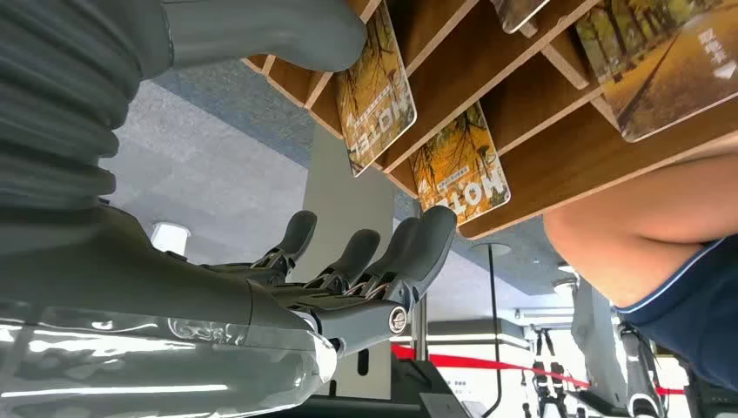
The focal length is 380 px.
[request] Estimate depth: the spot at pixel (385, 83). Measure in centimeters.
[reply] 16.1
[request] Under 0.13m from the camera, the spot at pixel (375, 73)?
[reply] no
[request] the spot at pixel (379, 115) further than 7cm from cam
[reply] yes
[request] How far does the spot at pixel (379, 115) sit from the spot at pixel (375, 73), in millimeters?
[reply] 20
